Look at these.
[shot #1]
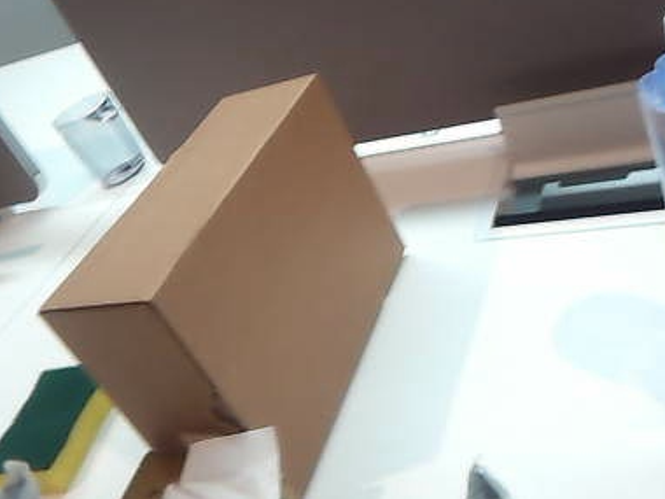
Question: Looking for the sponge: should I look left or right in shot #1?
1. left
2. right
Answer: 1

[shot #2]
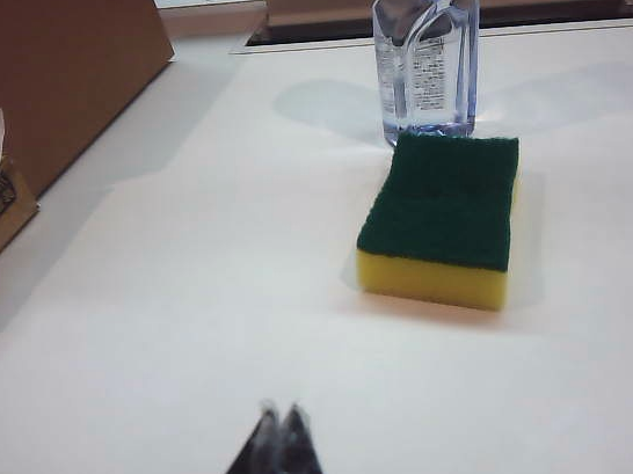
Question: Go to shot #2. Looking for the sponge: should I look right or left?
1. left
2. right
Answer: 2

